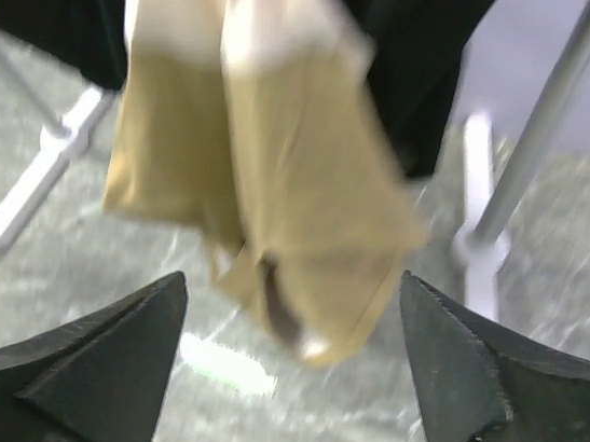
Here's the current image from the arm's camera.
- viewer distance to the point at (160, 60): 7.7 in.
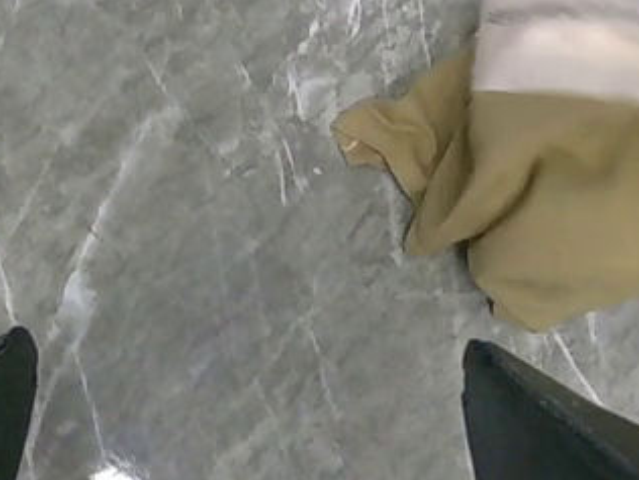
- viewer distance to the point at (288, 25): 14.4 in.
